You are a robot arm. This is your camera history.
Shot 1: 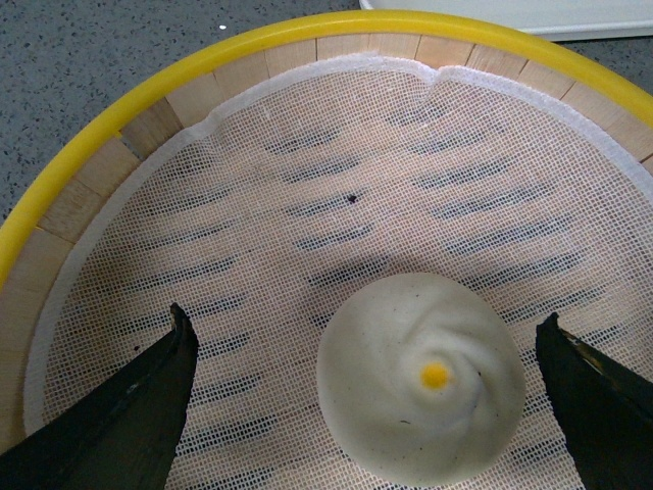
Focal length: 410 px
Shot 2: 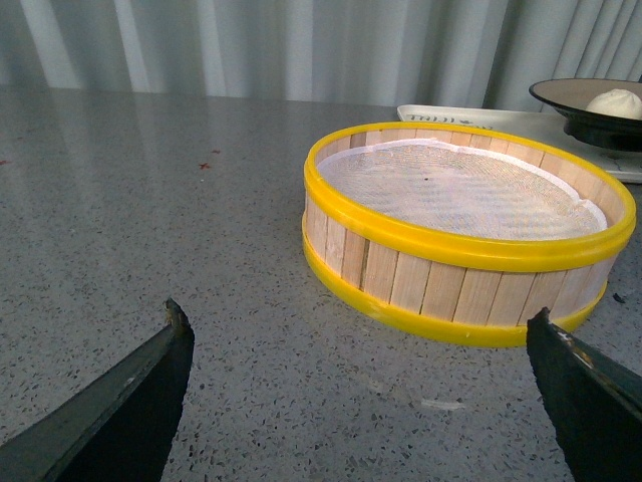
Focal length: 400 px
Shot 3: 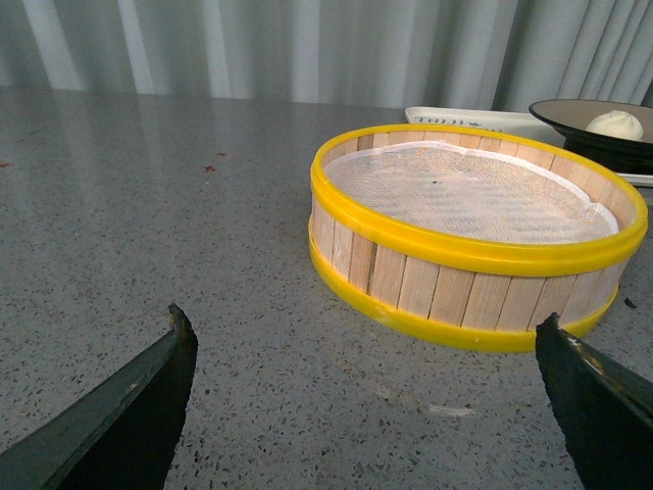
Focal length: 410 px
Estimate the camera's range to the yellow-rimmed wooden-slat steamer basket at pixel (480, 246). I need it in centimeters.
19 centimetres
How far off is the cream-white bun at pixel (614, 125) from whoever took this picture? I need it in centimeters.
43 centimetres
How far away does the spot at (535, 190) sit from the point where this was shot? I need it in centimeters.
34 centimetres
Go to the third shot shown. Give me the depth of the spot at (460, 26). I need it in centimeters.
66 centimetres
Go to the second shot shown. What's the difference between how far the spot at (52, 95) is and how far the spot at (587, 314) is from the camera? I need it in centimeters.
47 centimetres
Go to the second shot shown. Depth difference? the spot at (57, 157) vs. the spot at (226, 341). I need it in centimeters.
23 centimetres
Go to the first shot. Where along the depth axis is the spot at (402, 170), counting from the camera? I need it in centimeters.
15 centimetres
